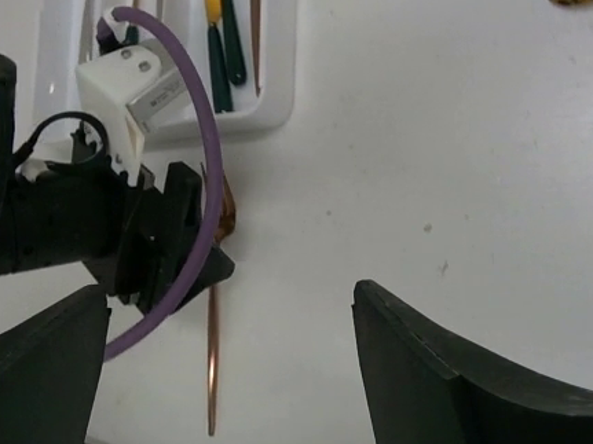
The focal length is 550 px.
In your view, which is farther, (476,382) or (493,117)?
(493,117)

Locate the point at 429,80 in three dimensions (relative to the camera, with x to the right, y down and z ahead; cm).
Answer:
(8.6, -9.3, 36.4)

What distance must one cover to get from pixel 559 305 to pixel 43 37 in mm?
500

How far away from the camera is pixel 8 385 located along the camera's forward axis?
0.084 m

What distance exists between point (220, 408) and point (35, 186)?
0.234 meters

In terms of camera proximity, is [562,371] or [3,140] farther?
[562,371]

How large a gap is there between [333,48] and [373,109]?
57mm

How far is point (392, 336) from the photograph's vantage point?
109mm

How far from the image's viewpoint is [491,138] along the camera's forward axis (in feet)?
1.124

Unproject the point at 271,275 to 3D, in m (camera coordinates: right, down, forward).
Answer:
(-0.019, 0.040, 0.410)

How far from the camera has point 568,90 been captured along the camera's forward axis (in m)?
0.324

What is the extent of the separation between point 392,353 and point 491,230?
0.821ft

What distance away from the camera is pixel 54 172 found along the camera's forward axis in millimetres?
294

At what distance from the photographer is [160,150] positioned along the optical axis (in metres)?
0.471

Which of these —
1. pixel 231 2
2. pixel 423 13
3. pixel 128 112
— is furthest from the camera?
pixel 231 2

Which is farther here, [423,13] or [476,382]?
[423,13]

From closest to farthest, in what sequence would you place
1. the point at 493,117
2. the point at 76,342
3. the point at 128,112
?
the point at 76,342 → the point at 128,112 → the point at 493,117

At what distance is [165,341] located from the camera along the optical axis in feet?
1.494

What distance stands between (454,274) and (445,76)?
0.127 metres

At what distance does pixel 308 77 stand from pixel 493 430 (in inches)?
14.41

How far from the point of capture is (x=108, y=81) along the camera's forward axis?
10.67 inches

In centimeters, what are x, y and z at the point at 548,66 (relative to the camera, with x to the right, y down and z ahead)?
(14.7, -9.1, 33.0)

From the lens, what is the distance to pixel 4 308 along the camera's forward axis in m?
0.569
